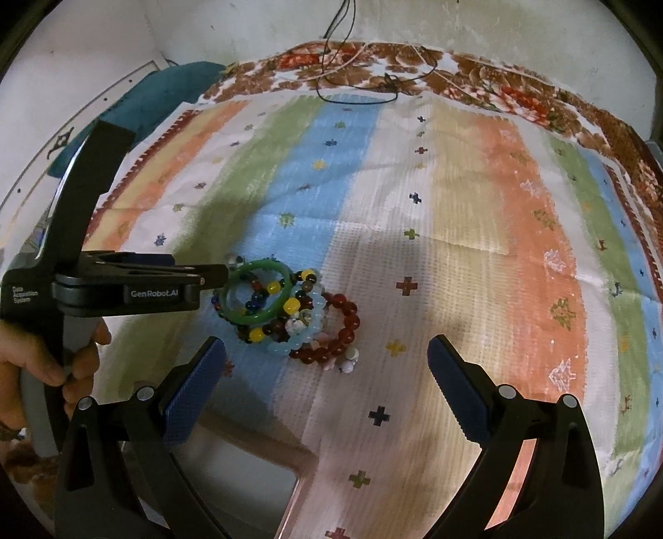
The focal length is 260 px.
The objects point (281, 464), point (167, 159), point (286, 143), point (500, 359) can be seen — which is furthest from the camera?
point (167, 159)

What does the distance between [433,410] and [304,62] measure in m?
0.901

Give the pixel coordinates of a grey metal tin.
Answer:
(249, 489)

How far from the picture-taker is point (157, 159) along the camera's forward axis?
45.7 centimetres

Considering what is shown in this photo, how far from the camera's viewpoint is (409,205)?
275 millimetres

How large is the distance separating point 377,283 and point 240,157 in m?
0.318

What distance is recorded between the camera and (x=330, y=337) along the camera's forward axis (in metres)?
0.212

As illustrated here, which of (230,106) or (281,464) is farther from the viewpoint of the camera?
(230,106)

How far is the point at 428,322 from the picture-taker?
0.674ft

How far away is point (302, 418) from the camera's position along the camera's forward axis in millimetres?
179

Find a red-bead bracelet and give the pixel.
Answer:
(344, 332)

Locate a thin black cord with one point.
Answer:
(356, 98)

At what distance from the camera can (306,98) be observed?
1.595 ft

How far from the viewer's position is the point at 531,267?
21.6cm

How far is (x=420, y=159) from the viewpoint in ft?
1.048

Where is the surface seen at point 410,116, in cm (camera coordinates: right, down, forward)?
(14.5, -28.5, 39.1)

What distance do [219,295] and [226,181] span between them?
202mm

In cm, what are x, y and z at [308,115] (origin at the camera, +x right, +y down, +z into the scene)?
(-4.5, -30.5, 43.3)

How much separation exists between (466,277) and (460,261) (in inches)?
0.74

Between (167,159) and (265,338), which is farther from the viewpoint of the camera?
(167,159)
